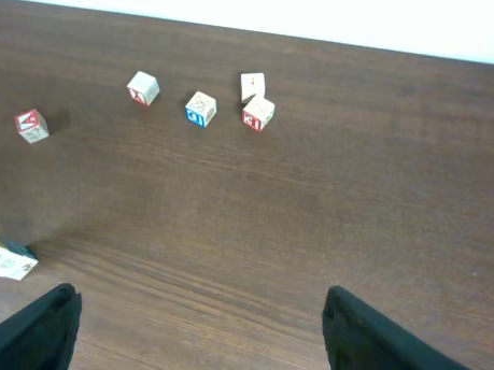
To hide the block @ x=143, y=86, which half of the photo should you cover, the right or left? left
Cropping steadily from the right border, which object starts losing pixels first: the block @ x=143, y=86 or the red-faced cube @ x=258, y=111? the red-faced cube
